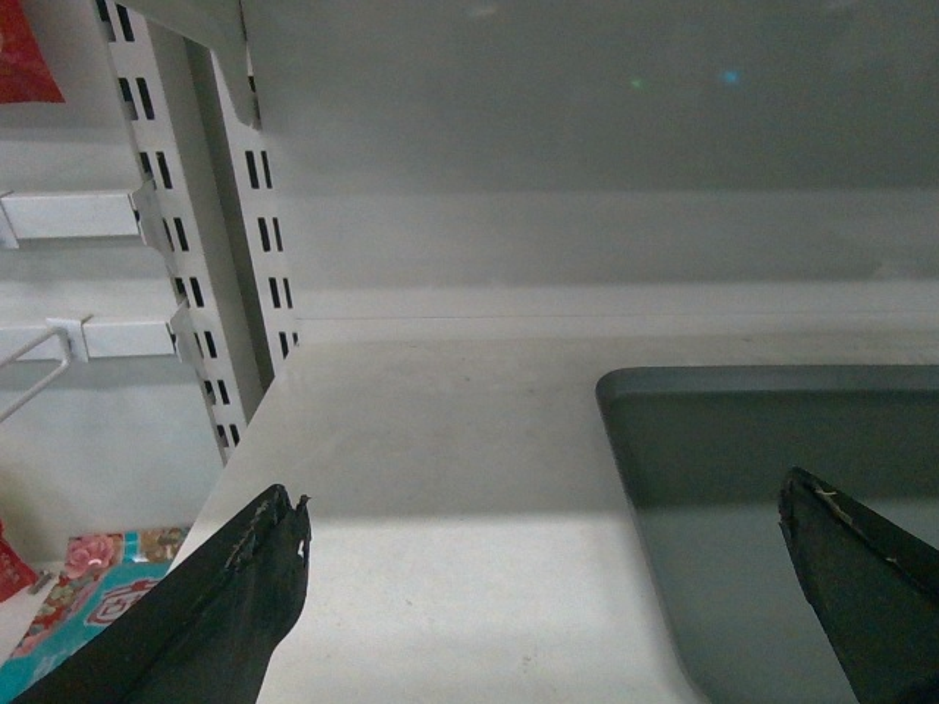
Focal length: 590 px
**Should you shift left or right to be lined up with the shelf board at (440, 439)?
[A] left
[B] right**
A

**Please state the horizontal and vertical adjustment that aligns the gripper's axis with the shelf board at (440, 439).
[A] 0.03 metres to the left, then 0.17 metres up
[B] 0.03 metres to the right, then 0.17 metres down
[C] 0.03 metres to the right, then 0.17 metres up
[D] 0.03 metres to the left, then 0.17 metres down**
D

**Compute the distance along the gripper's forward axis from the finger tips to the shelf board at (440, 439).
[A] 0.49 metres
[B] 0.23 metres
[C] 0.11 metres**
B

